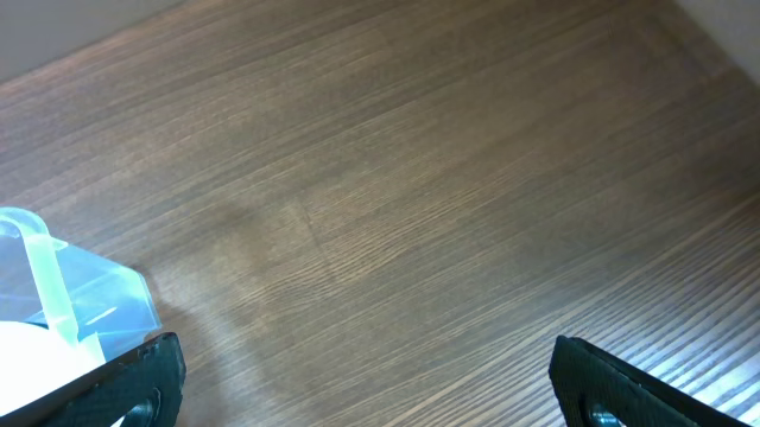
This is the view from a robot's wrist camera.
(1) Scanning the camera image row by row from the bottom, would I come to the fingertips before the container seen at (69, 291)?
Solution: yes
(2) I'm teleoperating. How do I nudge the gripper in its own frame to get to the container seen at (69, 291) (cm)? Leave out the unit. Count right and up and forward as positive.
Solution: (-20, -8, 13)
